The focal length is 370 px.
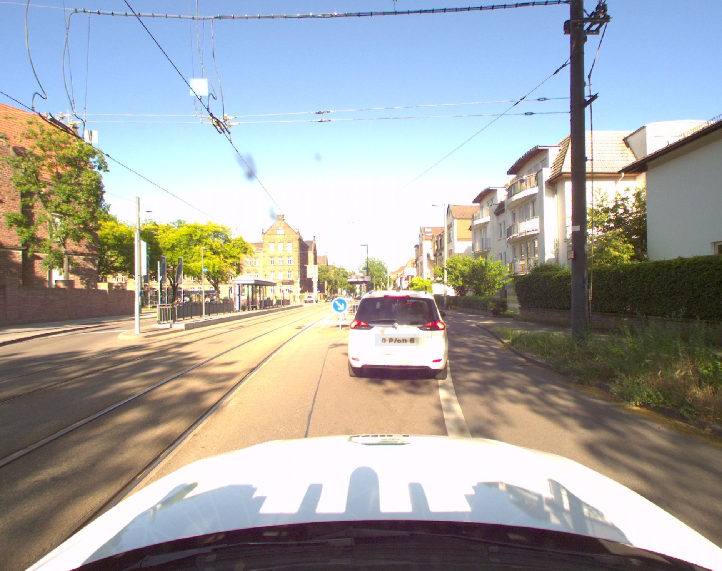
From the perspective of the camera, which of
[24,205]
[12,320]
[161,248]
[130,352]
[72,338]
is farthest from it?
[161,248]

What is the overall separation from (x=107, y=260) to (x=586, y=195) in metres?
66.0

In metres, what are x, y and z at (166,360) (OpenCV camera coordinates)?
(-4.78, 1.84, 9.37)

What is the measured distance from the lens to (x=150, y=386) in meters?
6.74

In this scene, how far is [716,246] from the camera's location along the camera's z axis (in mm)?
16104

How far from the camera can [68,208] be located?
31.3 m

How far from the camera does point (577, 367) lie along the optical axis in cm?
635

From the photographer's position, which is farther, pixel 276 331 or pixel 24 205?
pixel 24 205

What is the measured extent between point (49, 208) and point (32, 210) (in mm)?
2061

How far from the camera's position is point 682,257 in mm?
9417

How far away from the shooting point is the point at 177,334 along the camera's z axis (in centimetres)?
1625

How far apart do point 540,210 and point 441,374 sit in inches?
891

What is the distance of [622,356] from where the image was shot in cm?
587

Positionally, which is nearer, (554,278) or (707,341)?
(707,341)

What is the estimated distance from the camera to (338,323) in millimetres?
17917

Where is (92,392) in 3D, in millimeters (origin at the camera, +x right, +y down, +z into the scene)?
(-4420, 1748, 6298)

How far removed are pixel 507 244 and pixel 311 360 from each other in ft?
86.0

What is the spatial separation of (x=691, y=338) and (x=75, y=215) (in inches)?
1549

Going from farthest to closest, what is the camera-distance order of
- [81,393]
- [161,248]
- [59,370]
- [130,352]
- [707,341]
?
[161,248] > [130,352] > [59,370] > [81,393] > [707,341]

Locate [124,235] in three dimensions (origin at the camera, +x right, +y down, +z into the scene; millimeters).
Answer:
(-34361, -7199, 55842)

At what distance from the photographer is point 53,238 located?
103 feet

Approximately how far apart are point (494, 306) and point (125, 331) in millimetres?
19903

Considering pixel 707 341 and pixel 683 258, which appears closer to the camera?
pixel 707 341
